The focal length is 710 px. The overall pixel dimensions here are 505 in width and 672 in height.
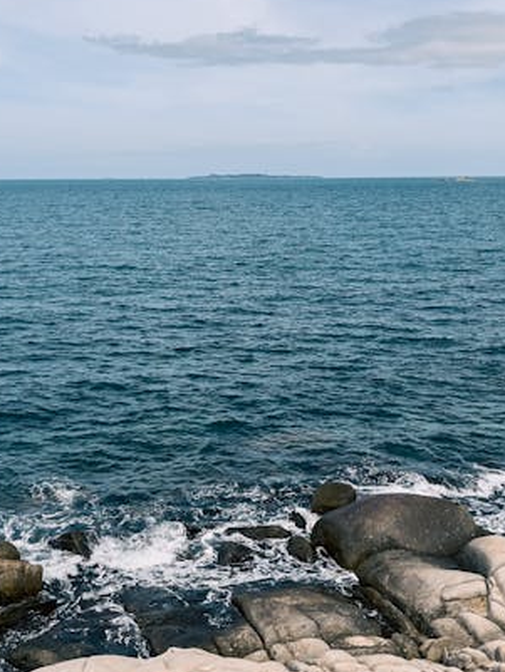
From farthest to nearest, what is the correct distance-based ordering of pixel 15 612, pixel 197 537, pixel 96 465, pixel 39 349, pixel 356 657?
pixel 39 349 → pixel 96 465 → pixel 197 537 → pixel 15 612 → pixel 356 657

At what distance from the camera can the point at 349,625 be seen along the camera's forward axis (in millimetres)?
22973

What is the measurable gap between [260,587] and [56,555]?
8119 mm

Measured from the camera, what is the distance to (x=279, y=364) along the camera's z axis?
47.9m

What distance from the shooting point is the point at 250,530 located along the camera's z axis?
96.1 ft

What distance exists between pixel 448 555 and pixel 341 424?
507 inches

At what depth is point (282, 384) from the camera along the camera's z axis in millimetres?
44349

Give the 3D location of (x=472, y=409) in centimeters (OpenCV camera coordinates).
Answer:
(1264, 426, 4087)

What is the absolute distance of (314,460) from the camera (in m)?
35.1

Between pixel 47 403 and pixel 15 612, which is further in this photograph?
pixel 47 403

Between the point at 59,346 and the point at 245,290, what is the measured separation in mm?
23849

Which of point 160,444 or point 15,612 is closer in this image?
point 15,612

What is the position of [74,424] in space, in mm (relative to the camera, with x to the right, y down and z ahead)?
(-9636, 4839, 38757)

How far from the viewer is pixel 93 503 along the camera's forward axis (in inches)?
1235

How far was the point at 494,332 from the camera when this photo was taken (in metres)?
54.6

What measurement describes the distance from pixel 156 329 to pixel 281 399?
1776 cm

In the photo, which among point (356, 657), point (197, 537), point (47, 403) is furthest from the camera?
point (47, 403)

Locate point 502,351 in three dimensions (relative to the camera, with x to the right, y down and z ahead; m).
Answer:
(17.66, 1.09, 50.27)

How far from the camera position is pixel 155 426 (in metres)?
38.6

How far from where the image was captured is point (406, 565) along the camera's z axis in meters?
25.3

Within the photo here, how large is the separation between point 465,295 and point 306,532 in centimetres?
4360

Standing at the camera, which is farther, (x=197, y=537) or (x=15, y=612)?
(x=197, y=537)

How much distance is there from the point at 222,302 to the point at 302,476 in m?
34.0
